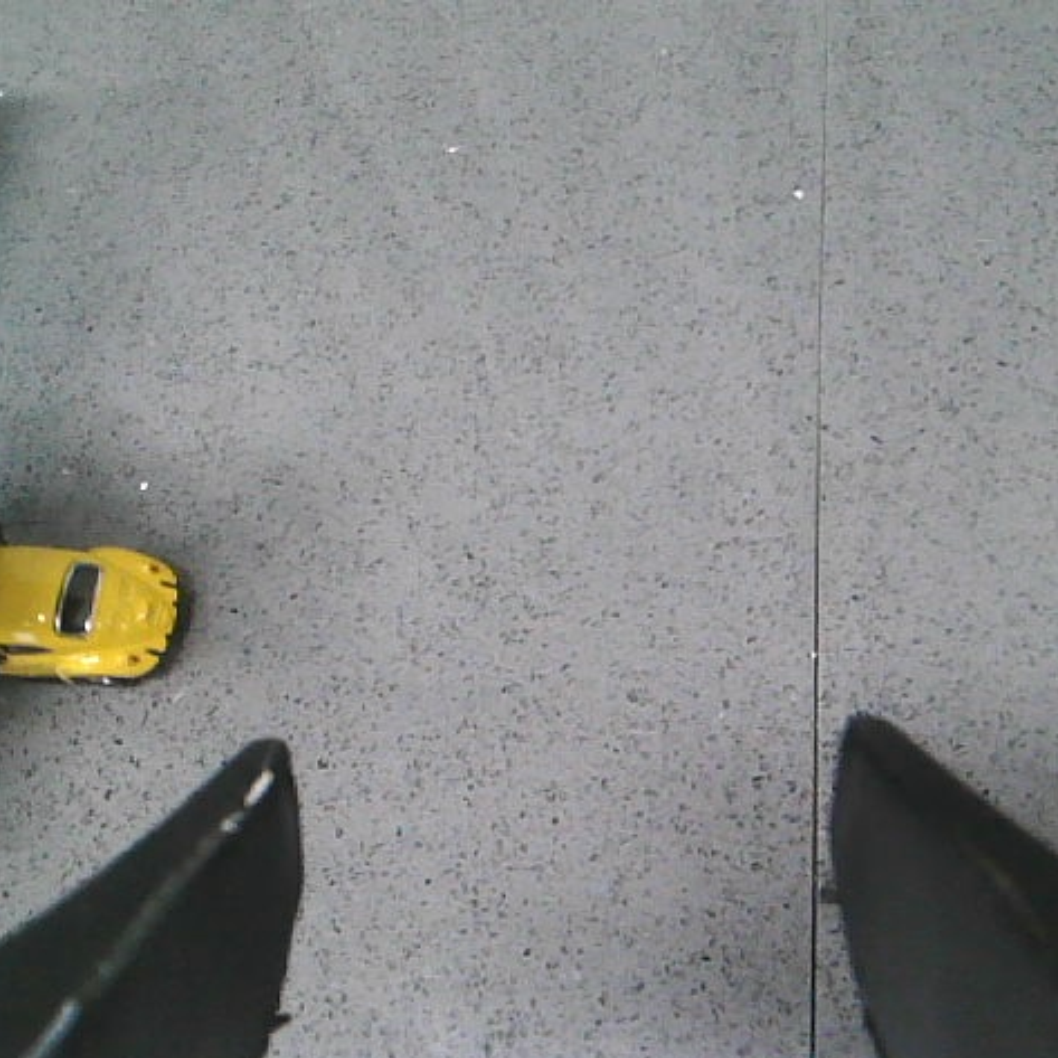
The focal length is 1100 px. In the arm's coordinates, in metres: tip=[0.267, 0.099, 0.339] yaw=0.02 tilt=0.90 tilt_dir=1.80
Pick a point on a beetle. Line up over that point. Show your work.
Beetle: pixel (43, 609)
Going straight down, the gripper lands at: (805, 1011)
Gap right in the image ≈ -0.228 m
Gap up in the image ≈ 0.126 m
Image right, in the arm's axes = (cos(yaw), sin(yaw)) = (cos(0.02), sin(0.02)) = (1.000, 0.020)
Image up, in the arm's axes = (-sin(yaw), cos(yaw)) = (-0.020, 1.000)
Move = gap right × image right + gap up × image up = -0.228 × (1.000, 0.020) + 0.126 × (-0.020, 1.000) = (-0.231, 0.121) m
Target = tip + move = (0.267, 0.099) + (-0.231, 0.121) = (0.036, 0.220) m
Distance to move = √((-0.231)² + 0.121²) = 0.261 m
Already lined up (within 0.02 m)? 0.261 ≥ 0.02, so no
